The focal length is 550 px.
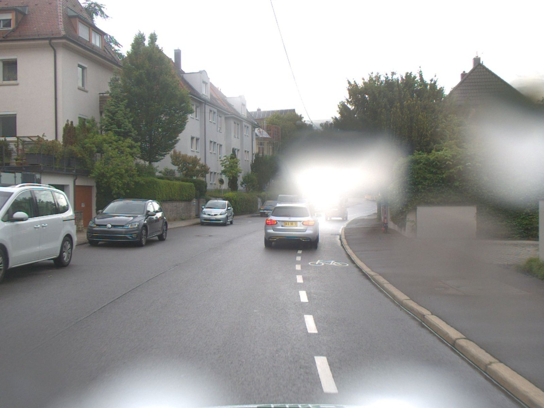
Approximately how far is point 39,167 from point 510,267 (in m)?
20.9

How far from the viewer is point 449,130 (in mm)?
29342

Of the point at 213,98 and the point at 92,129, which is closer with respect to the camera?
the point at 92,129

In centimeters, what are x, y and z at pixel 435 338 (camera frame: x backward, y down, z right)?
(-624, 145, 186)

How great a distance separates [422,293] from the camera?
8.55 metres

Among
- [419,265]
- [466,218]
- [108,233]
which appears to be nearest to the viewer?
[419,265]

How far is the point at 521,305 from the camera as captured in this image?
7390mm

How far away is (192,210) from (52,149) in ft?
45.6

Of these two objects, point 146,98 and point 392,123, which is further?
point 146,98

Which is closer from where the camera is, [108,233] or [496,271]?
[496,271]

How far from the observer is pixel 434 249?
51.0ft

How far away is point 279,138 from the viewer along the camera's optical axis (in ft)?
259

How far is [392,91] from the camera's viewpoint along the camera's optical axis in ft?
107

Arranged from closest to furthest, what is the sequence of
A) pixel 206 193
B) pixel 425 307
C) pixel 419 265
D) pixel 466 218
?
pixel 425 307
pixel 419 265
pixel 466 218
pixel 206 193

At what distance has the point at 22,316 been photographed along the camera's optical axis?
6.80 m

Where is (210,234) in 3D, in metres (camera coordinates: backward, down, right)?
(-23.28, 1.24, -2.59)

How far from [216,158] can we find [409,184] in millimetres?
34081

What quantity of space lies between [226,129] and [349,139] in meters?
31.7

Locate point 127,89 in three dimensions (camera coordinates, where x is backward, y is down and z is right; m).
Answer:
(-33.37, -6.64, -8.78)

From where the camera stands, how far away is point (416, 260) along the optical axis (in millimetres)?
13309

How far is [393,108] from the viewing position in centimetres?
2982

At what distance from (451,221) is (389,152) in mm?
7913

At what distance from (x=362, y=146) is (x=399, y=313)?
22759 millimetres
